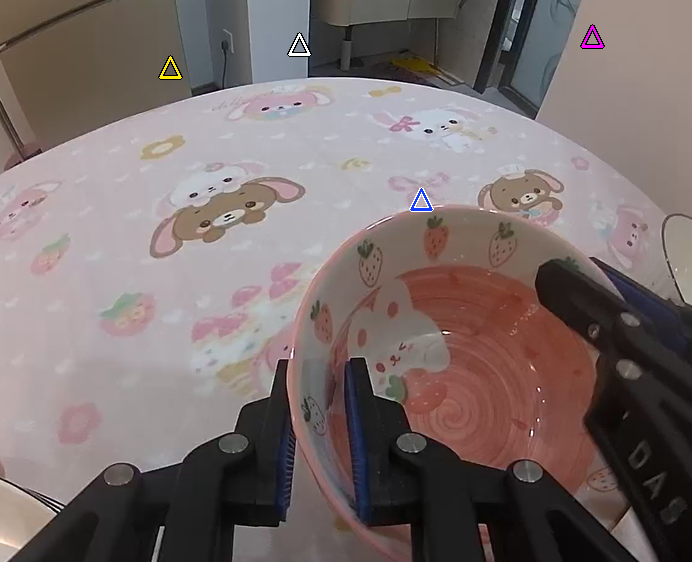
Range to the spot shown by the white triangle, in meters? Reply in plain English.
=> Approximately 1.185 meters.
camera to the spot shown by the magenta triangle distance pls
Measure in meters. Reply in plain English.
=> Roughly 0.323 meters from the viewpoint.
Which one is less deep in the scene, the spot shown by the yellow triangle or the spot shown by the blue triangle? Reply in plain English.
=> That's the spot shown by the blue triangle.
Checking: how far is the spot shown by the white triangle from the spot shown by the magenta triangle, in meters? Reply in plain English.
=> Roughly 1.135 meters.
